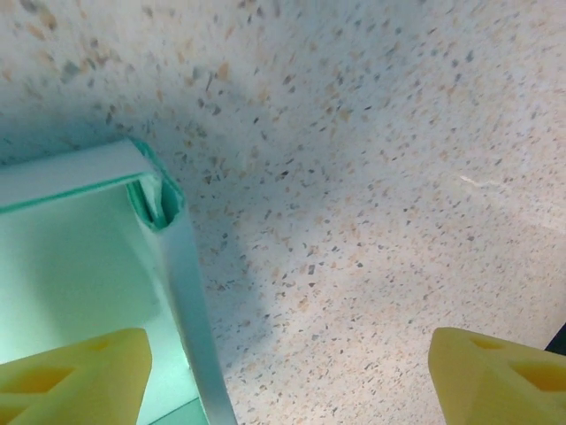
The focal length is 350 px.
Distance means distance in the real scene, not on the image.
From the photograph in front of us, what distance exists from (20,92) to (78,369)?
56mm

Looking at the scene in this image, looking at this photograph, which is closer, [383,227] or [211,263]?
[211,263]

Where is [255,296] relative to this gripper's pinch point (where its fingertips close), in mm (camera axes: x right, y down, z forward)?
(-12, -5, 34)

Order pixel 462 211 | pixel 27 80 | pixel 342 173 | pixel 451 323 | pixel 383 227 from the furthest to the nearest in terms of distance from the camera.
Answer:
pixel 451 323
pixel 462 211
pixel 383 227
pixel 342 173
pixel 27 80

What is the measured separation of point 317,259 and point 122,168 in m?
0.087

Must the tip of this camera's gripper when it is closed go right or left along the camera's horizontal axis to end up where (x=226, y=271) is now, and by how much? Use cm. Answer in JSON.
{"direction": "left", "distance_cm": 2.0}

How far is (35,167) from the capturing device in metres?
0.071

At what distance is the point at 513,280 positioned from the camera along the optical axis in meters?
0.279

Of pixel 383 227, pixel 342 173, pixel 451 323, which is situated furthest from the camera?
pixel 451 323

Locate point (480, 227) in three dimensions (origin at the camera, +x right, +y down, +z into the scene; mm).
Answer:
(117, 7, 205)

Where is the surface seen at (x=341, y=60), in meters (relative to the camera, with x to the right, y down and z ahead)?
(0.018, -0.048, 0.106)

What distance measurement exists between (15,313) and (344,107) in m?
0.109

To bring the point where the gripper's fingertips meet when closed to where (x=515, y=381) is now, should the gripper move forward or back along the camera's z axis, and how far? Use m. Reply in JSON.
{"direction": "back", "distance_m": 0.031}

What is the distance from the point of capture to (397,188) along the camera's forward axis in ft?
0.480

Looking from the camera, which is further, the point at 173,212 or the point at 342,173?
the point at 342,173

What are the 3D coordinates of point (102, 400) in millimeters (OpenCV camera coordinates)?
(-38, 38, 71)

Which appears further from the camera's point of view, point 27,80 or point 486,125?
point 486,125

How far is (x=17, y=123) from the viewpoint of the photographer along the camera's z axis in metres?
0.070

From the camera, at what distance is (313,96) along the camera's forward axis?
105mm

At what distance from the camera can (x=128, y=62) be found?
76mm

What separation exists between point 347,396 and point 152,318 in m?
0.143

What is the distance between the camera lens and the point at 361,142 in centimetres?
12.4

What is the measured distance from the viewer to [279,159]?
0.355 ft

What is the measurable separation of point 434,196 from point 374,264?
0.044 meters

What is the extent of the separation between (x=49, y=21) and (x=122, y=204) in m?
0.041

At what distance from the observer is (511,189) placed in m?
0.208

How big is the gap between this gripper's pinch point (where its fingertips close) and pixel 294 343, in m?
0.062
